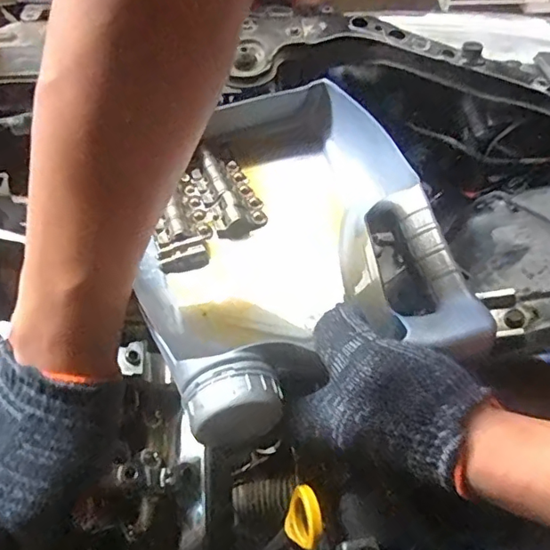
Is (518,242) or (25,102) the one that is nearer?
(518,242)

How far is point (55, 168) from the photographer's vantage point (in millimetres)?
283

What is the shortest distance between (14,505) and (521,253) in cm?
47.6

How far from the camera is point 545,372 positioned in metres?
0.341

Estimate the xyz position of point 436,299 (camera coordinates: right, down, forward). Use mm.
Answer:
(99, 15, 328)

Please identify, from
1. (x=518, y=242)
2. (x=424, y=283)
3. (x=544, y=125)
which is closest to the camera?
(x=424, y=283)

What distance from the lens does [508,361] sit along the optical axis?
0.349 metres

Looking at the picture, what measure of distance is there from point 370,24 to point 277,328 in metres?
0.432

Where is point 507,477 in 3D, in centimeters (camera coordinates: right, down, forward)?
(11.1, 9.7, 25.2)

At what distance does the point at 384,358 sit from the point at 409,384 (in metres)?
0.018

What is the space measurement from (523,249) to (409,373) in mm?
335

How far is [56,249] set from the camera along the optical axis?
295 millimetres

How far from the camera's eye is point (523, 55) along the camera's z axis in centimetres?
62.4

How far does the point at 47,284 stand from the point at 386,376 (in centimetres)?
18.9

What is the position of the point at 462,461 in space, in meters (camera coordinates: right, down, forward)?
(0.092, 0.092, 0.260)

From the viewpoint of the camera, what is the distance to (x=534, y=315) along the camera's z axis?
1.204 feet

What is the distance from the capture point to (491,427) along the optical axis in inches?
10.37

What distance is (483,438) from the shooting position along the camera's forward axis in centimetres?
26.1

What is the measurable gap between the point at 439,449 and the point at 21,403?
0.232 m

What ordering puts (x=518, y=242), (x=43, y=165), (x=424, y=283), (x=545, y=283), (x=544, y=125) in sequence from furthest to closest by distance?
(x=544, y=125) → (x=518, y=242) → (x=545, y=283) → (x=424, y=283) → (x=43, y=165)

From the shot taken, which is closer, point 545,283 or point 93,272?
point 93,272

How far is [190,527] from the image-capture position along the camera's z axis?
42.8cm

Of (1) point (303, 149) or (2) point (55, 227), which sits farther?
(1) point (303, 149)
